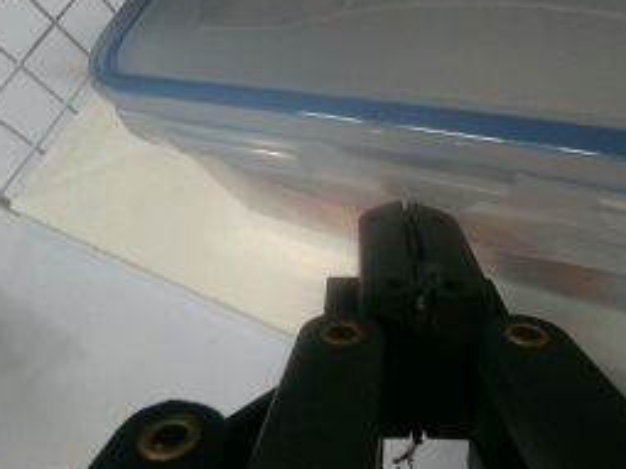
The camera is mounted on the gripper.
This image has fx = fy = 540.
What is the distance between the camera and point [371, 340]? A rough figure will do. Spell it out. Seven centimetres
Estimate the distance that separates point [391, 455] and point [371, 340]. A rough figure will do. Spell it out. Seven centimetres
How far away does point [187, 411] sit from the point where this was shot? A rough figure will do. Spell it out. Six centimetres
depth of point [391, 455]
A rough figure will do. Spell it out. Thirteen centimetres
